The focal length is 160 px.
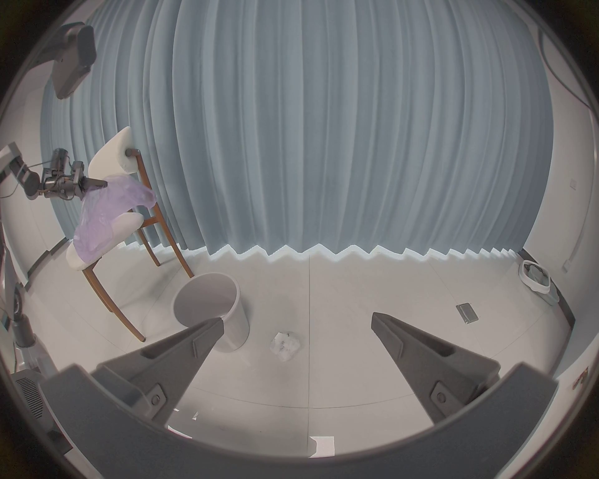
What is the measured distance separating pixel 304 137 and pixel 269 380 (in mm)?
880

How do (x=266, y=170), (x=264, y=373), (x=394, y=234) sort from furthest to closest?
(x=394, y=234), (x=266, y=170), (x=264, y=373)

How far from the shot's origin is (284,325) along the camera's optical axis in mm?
572

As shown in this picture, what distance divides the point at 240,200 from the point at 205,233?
0.972ft

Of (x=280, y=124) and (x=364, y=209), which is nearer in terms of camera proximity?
(x=280, y=124)

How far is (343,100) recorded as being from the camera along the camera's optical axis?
0.50m

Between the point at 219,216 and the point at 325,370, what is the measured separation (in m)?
0.91

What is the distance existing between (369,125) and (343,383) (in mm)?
938

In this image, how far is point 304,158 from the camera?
2.087ft

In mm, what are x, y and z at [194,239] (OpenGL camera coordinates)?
(-685, 13, -953)

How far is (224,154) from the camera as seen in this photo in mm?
644

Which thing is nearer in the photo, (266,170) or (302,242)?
(266,170)

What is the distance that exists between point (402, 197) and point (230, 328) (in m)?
0.90

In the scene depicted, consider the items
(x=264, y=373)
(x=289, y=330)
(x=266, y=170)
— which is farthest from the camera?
(x=266, y=170)

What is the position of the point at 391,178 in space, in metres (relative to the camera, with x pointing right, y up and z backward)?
(0.422, 0.282, -0.649)

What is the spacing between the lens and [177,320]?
0.34 meters

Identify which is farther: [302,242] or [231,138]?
[302,242]

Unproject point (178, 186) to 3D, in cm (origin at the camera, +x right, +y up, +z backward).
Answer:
(-67.3, 30.1, -75.1)

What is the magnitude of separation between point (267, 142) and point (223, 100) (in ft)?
0.91

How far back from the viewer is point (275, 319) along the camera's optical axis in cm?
59.1

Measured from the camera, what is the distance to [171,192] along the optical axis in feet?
2.46

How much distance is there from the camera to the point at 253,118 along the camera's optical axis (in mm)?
542

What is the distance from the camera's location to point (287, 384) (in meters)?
0.40
